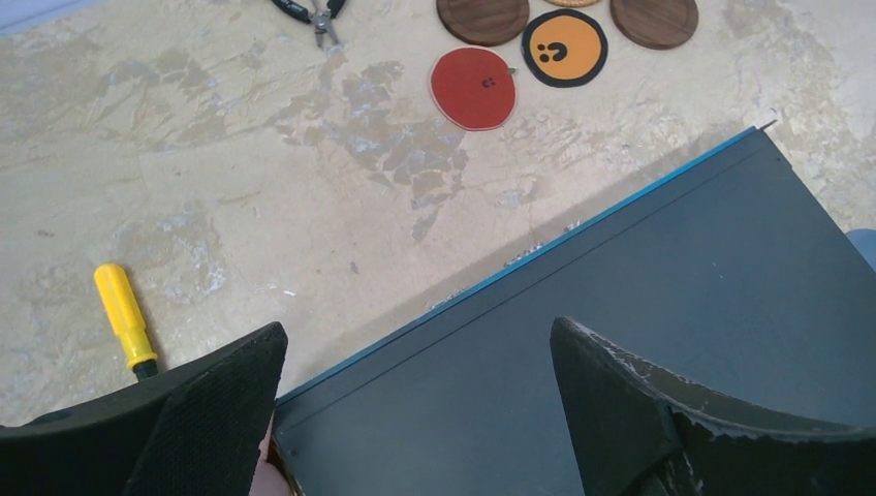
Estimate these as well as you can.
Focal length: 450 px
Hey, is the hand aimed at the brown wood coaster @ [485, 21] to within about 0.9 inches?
Nope.

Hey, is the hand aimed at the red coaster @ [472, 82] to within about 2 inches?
Nope.

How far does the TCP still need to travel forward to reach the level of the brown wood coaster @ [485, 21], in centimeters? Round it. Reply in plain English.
Depth-wise, along the approach, the brown wood coaster @ [485, 21] lies in front of the fingers by 36 centimeters.

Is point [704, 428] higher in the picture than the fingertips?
Nope.

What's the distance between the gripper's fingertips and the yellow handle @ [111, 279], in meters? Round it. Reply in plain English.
Right now, the yellow handle @ [111, 279] is 0.29 meters from the gripper tips.

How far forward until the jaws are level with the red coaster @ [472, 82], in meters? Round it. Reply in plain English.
Moving straight along its axis, the tool tip reaches the level of the red coaster @ [472, 82] after 0.31 meters.

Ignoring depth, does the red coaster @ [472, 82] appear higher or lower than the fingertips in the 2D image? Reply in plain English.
The red coaster @ [472, 82] is higher in the 2D image.

